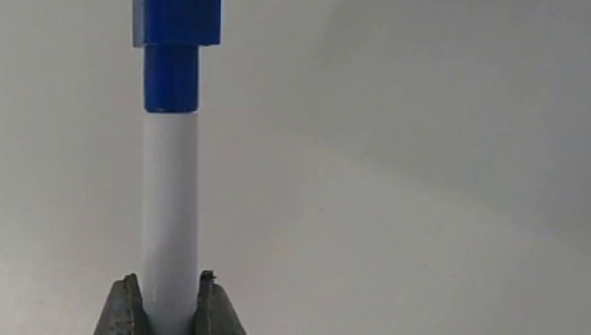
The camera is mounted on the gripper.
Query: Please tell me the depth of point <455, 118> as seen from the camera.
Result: Seen from the camera, point <455, 118> lies at a depth of 188 mm.
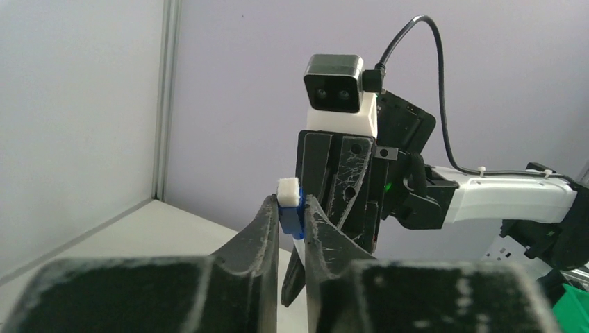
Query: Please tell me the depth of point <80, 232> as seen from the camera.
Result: Seen from the camera, point <80, 232> lies at a depth of 643 mm.
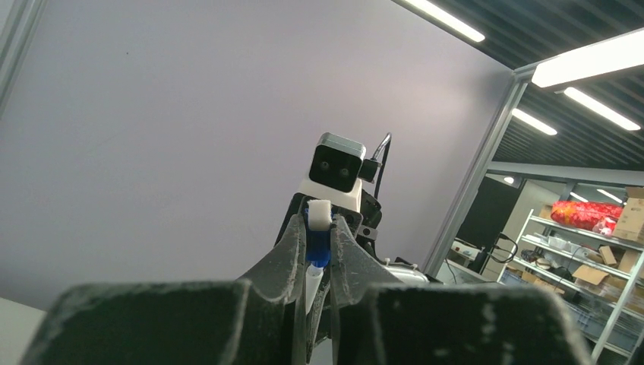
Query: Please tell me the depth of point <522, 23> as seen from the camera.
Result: Seen from the camera, point <522, 23> lies at a depth of 2187 mm.
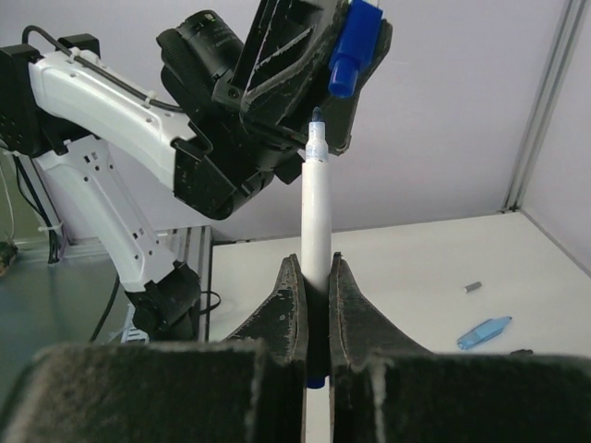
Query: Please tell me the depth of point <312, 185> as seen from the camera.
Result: Seen from the camera, point <312, 185> lies at a depth of 117 mm.
